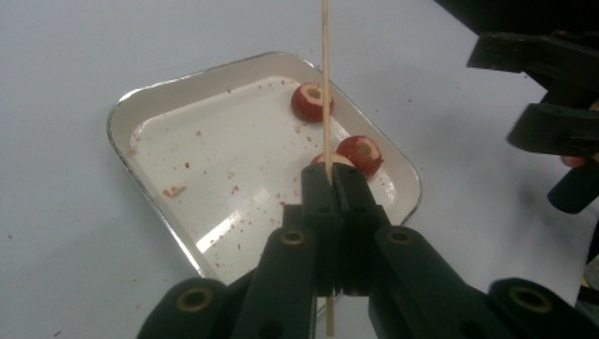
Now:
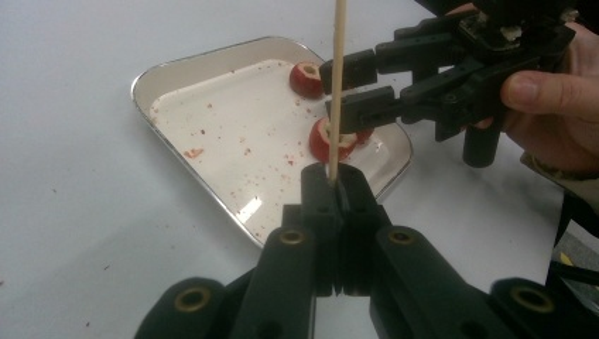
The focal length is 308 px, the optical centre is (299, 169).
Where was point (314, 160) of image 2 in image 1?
hidden
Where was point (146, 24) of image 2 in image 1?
[140, 33]
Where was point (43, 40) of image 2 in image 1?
[22, 51]
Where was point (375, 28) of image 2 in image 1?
[394, 39]
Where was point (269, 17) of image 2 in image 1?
[277, 25]
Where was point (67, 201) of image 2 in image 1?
[23, 249]
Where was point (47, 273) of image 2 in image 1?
out of view
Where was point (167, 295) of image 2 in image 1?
on the gripper
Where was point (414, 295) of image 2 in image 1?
on the gripper
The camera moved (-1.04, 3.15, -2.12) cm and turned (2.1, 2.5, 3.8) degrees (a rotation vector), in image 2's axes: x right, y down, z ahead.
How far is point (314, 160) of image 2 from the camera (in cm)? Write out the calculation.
In image 1: hidden, so can't triangulate
Estimated depth ≈ 20.7 cm
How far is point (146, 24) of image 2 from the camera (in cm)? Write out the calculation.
In image 1: (140, 33)
Lens distortion: small
Corrected for the turn = (140, 33) rotated by (-2.1, -2.5, -3.8) degrees = (117, 54)
Disparity in y = 54 - 24 = 30 px
Pixels from centre = 54 - 169 = -115 px
Depth = (focal length * move down - pixels from centre * move ahead) / disparity = (308 * 3.15 - (-115) * (-2.12)) / 30 = (970.2 - 243.8) / 30 = 726.4 / 30 = 24.2 cm
